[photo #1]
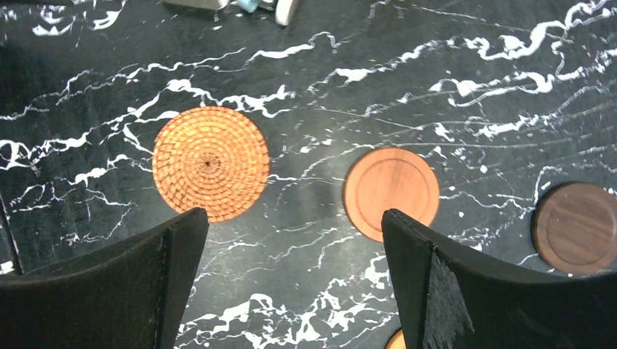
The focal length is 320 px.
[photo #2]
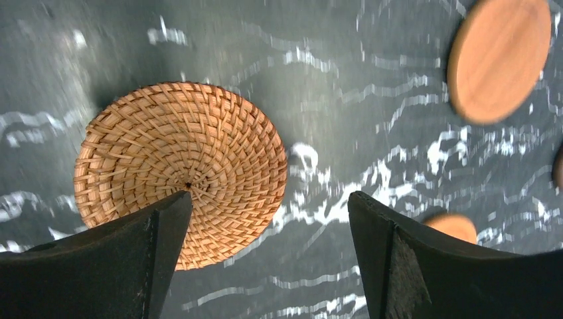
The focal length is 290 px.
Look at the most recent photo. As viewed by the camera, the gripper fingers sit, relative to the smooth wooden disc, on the left.
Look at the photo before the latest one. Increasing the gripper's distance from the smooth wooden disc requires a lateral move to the left.
